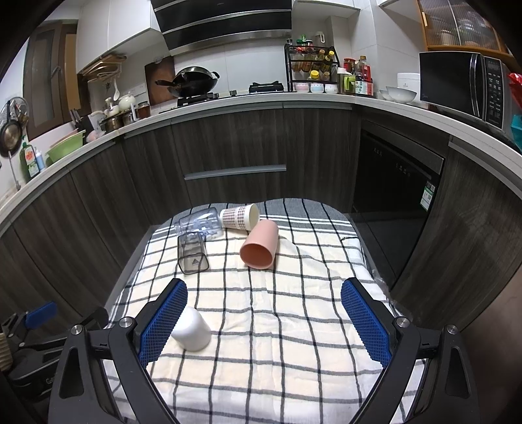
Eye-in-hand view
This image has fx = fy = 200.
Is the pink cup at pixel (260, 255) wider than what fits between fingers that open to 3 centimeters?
yes
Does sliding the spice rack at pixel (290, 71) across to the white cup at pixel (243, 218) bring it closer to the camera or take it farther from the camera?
closer
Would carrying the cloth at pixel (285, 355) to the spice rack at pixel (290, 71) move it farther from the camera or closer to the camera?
farther
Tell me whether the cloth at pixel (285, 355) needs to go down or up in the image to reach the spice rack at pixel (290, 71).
up
